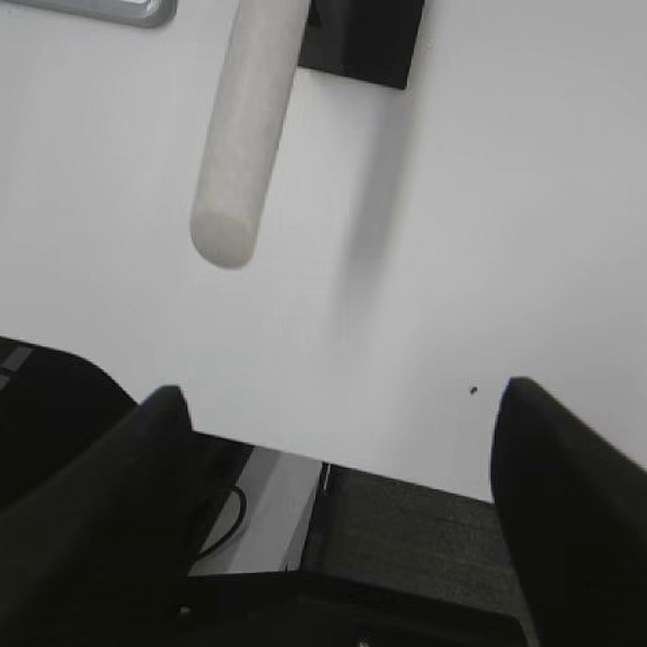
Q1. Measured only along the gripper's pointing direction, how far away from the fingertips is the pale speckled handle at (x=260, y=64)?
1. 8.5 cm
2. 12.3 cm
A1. 1

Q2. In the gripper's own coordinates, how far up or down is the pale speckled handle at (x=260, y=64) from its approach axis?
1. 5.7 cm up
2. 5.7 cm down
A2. 1

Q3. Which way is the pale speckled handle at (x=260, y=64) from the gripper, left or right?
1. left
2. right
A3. 1

